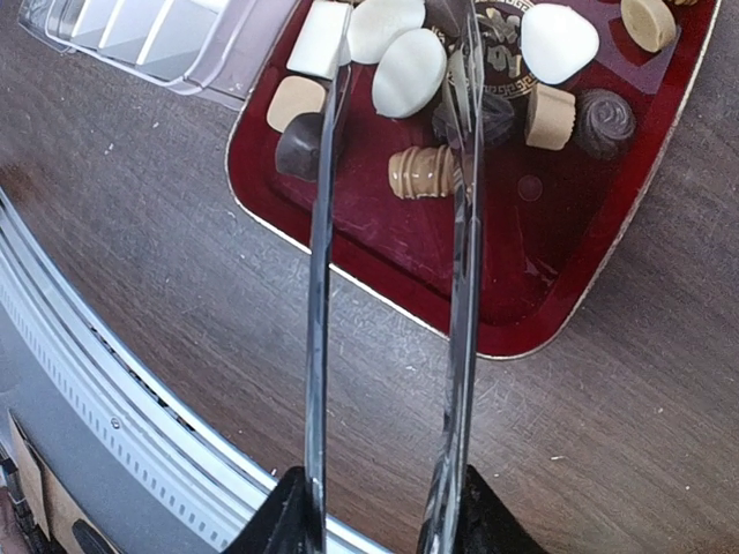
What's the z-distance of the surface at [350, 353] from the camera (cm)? Approx. 18.9 cm.
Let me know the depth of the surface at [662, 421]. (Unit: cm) Approx. 14.7 cm.
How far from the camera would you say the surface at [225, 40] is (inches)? Approx. 5.1 in.
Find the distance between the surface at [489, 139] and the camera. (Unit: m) Approx. 0.140 m.
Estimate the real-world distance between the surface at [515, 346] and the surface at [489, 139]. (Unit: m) Approx. 0.082 m.
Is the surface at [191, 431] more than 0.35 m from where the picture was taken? No.
